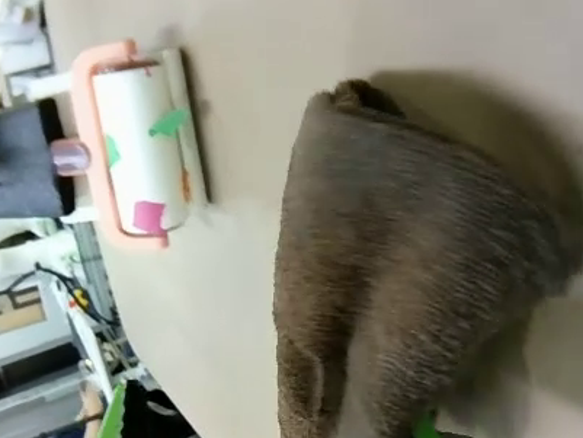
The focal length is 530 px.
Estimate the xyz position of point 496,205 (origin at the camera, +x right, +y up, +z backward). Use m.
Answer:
(0.052, 0.004, -0.127)

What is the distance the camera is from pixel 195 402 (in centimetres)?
55.4

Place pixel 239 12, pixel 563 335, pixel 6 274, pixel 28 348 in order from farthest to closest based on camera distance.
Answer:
1. pixel 28 348
2. pixel 6 274
3. pixel 239 12
4. pixel 563 335

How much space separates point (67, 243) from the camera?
196.2 centimetres

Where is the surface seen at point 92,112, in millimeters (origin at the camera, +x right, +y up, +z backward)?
(-124, 68, -314)

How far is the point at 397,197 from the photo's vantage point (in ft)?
0.46

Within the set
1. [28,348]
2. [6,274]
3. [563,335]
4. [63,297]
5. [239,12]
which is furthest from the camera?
[28,348]

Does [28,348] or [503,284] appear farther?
[28,348]

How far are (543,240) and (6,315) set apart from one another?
306.8 centimetres

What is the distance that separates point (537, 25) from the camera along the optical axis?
0.13 m

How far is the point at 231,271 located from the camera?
361mm

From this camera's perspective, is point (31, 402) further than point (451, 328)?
Yes

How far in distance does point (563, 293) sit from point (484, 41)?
78mm

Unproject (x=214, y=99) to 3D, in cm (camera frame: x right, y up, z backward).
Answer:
(-4.5, 7.1, -30.9)

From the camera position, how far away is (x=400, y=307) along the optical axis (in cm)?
13.5

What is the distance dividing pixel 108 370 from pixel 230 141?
6.842 ft

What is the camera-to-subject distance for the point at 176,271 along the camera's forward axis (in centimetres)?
46.9

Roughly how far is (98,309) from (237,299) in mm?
1888

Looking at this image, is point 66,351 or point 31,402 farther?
point 66,351

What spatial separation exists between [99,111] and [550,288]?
26.9cm

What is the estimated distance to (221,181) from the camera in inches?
13.02

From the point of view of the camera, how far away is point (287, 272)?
15.9 centimetres

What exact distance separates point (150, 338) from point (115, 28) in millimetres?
392
